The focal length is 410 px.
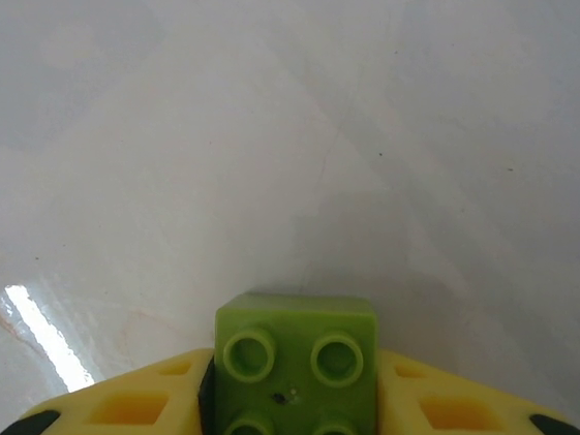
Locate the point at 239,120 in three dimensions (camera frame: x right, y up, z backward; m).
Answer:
(-0.012, 0.024, -0.100)

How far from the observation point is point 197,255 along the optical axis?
10.0 cm

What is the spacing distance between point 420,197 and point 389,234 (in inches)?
0.43

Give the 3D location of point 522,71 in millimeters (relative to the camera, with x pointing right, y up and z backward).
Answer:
(53, 33, -92)

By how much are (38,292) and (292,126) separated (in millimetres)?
79

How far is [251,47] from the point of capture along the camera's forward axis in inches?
3.96

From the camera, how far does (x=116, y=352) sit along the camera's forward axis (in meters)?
0.102

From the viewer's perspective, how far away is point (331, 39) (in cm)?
9.8

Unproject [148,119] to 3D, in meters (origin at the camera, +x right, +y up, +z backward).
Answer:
(-0.036, 0.025, -0.103)

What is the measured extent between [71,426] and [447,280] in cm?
7.8

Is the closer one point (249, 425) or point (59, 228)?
point (249, 425)

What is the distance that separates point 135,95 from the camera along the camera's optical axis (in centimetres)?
10.4

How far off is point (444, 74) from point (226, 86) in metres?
0.052

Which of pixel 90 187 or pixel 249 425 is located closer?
pixel 249 425

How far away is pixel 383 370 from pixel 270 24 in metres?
0.084

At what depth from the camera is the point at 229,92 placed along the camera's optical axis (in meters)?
0.101

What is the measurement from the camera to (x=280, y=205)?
0.098 metres

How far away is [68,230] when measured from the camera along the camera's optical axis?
0.346 ft

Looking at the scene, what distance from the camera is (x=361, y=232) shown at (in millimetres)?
95

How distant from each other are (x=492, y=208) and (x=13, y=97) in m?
0.126
